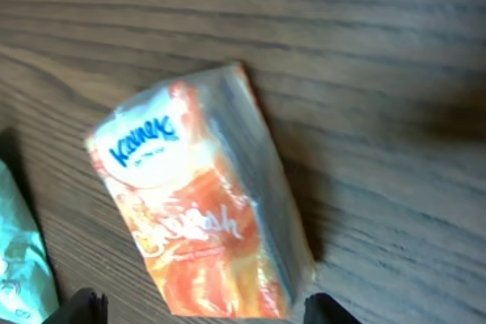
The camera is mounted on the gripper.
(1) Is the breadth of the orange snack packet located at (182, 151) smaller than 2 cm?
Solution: No
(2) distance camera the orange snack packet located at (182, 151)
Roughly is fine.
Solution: 12 cm
